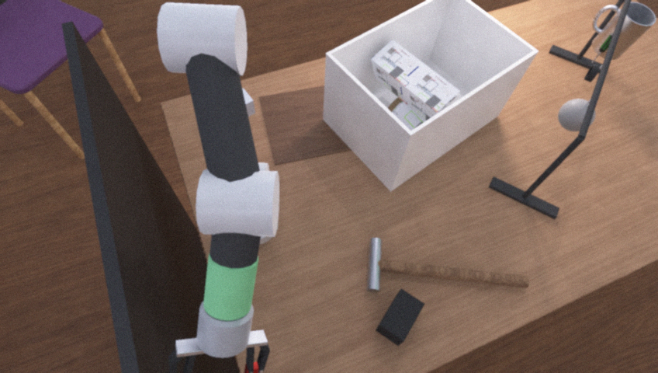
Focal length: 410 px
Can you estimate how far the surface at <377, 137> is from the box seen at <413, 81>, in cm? 15.0
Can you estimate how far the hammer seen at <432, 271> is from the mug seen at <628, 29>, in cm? 73.1
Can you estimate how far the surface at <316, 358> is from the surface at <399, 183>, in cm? 42.0
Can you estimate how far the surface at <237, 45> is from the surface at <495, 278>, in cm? 68.6
